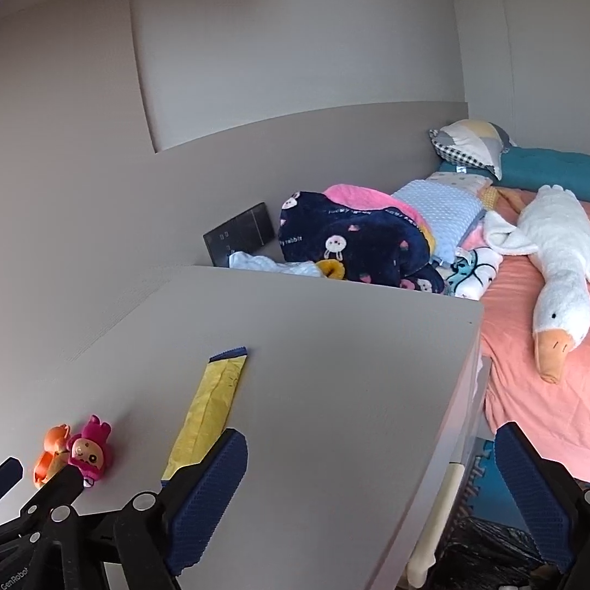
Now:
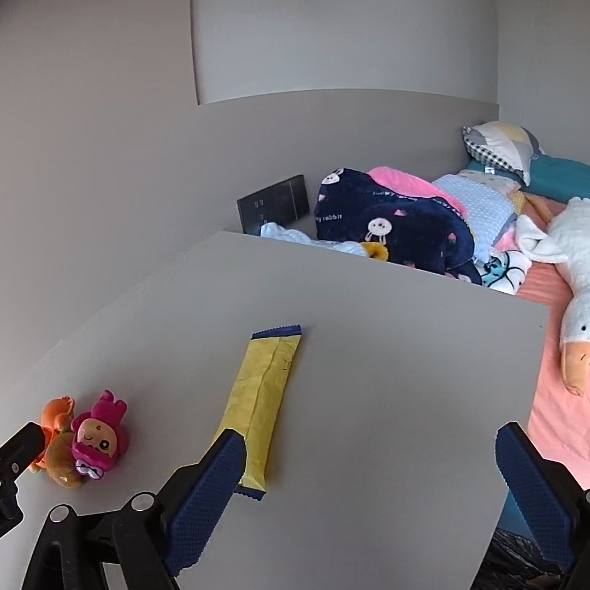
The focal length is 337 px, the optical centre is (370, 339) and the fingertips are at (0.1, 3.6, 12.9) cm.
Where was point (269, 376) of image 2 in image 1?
[216, 392]
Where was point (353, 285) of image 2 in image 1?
[297, 305]
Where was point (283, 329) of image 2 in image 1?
[233, 351]
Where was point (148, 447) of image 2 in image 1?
[128, 460]
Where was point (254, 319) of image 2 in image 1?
[213, 343]
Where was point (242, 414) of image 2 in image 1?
[194, 425]
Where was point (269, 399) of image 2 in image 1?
[216, 412]
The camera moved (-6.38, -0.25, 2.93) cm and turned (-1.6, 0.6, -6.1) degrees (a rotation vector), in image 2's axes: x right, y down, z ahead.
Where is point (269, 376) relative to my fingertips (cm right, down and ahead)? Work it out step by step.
Match in image 1: (216, 392)
Lens distortion: too large to triangulate
Depth by eye ≈ 22.9 cm
Right of the camera ≈ -7.2 cm
Down from the camera ≈ 2.6 cm
From the fingertips = (right, down, depth) − fingertips = (-7.2, 2.6, 22.9) − (0.1, 3.6, 12.9) = (-7.3, -1.0, 10.0) cm
Is that point where the fingertips would close? no
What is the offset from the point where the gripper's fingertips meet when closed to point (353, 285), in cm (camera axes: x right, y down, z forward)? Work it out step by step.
Match in image 1: (297, 305)
Lens distortion: small
Corrected for the turn = (297, 305) rotated by (1.6, -0.6, 6.1) degrees = (298, 288)
Shift in x = 298 − 353 = -55 px
Pixels from centre = 298 − 370 = -72 px
Depth = (focal length × move right − pixels from centre × move ahead) / shift = (337 × (-6.38) − (-72) × 2.93) / (-55) = (-2150.06 − (-210.96)) / (-55) = -1939.1 / (-55) = 35.3 cm
Right of the camera = (x − centre x) × depth / focal length = (353 − 370) × 35.3 / 337 = -1.8 cm
Down from the camera = (y − centre y) × depth / focal length = (285 − 339) × 35.3 / 337 = -5.7 cm
From the fingertips = (right, down, depth) − fingertips = (-1.8, -5.7, 35.3) − (0.1, 3.6, 12.9) = (-1.9, -9.3, 22.4) cm
Is that point where the fingertips would close? no
